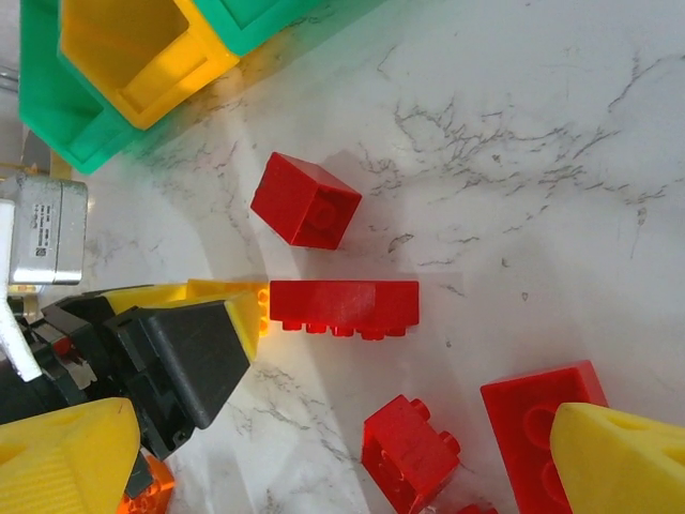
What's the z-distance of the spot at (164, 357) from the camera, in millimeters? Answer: around 175 millimeters
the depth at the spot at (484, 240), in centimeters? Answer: around 17 centimeters
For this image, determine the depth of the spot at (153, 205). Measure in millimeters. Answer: around 355 millimeters
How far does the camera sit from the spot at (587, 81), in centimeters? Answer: around 14 centimeters
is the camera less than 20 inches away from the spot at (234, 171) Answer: yes
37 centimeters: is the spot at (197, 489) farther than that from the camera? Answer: no
